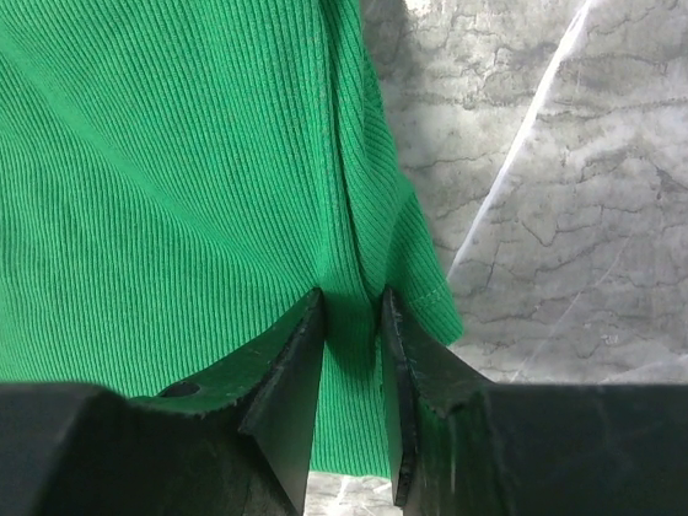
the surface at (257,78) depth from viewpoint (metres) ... 0.12
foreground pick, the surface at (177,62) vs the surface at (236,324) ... surface at (177,62)
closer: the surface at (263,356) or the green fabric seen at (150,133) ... surface at (263,356)
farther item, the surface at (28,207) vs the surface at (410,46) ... surface at (28,207)
